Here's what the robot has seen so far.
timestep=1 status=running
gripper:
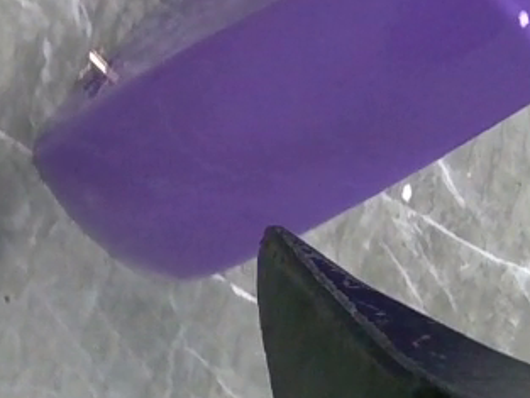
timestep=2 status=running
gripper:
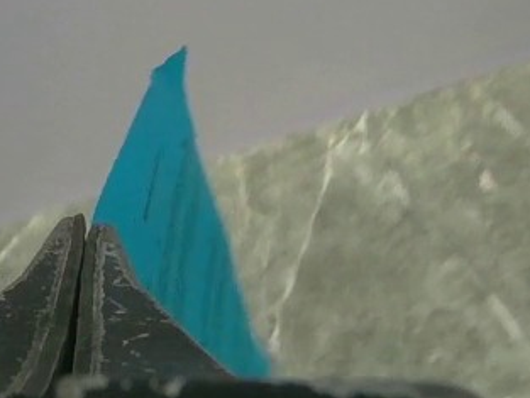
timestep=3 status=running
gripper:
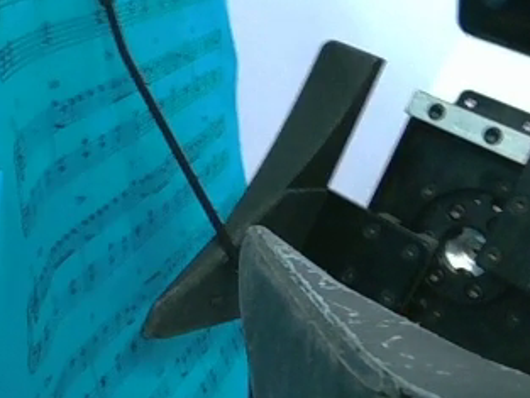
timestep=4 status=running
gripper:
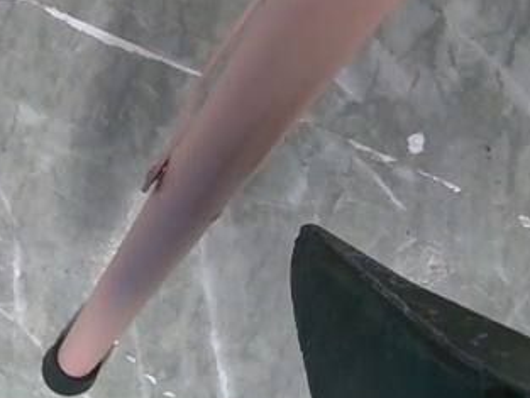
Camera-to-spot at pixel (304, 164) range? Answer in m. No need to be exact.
0.26 m

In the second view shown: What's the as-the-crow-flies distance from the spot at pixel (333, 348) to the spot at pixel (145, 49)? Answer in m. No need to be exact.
0.23 m

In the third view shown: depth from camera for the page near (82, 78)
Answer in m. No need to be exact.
0.19 m

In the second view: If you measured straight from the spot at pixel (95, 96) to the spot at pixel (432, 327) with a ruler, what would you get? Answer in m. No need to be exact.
0.27 m

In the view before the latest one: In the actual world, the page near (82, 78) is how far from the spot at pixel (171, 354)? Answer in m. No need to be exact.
0.10 m

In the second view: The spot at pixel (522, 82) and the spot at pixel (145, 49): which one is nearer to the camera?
the spot at pixel (145, 49)

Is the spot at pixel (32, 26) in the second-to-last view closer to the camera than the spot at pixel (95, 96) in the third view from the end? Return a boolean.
true

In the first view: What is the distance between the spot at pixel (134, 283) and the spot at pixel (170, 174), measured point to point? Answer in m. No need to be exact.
0.09 m

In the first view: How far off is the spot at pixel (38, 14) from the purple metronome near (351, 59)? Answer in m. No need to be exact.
0.18 m

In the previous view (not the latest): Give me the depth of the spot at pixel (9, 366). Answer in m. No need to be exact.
0.17 m

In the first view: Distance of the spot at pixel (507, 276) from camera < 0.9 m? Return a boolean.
true

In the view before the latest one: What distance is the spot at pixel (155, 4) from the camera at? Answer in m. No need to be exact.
0.22 m

